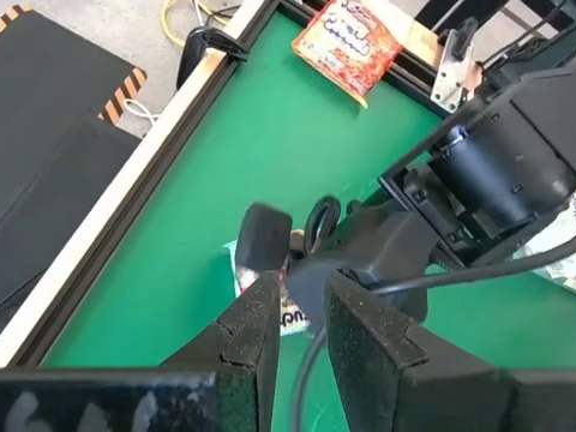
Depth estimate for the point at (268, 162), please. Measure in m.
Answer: That's 0.497 metres.
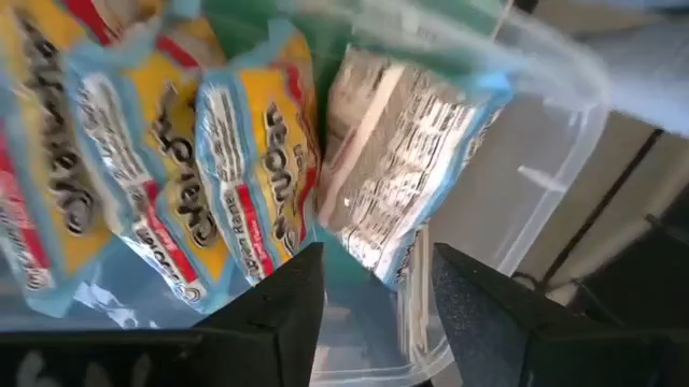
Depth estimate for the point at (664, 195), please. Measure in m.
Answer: That's 1.581 metres.
